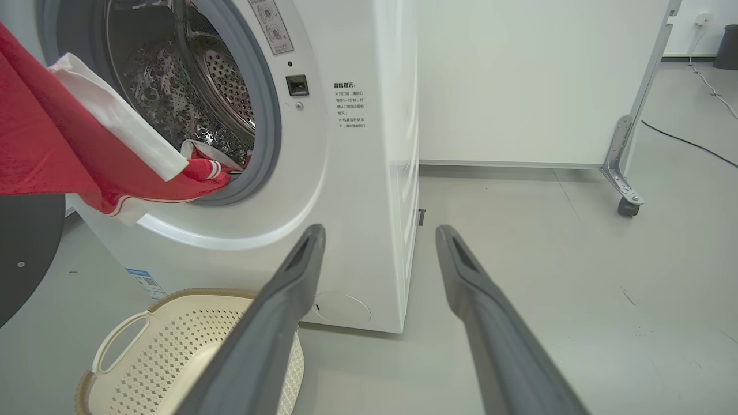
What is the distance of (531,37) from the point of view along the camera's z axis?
69.2 centimetres

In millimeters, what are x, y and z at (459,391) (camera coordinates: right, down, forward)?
(155, 278, 478)

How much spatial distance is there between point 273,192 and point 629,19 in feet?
2.885

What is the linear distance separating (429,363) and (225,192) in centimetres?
45.3

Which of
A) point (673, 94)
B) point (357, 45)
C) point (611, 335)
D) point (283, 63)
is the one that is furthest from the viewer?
point (673, 94)

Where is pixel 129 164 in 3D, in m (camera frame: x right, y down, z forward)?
(-0.231, -0.061, 0.271)

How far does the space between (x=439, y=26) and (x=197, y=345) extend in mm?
926

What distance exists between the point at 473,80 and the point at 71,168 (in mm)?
854

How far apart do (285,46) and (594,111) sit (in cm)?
86.7

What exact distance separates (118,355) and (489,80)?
111.6 cm

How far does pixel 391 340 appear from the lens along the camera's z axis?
564 mm

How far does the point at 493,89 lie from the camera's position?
790 mm

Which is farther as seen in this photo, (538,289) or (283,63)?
(538,289)

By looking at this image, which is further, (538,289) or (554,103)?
(554,103)

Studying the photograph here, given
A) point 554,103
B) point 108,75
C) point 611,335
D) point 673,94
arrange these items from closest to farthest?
point 108,75
point 611,335
point 554,103
point 673,94

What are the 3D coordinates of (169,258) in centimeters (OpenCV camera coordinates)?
(-36.7, 5.7, 52.1)

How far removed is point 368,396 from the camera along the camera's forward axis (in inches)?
19.12

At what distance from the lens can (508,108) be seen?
0.814 meters

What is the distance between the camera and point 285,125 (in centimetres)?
33.5

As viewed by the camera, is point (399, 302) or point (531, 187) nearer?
point (399, 302)

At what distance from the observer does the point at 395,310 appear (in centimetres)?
50.4

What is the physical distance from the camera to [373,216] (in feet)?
1.227

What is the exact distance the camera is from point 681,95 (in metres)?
1.459
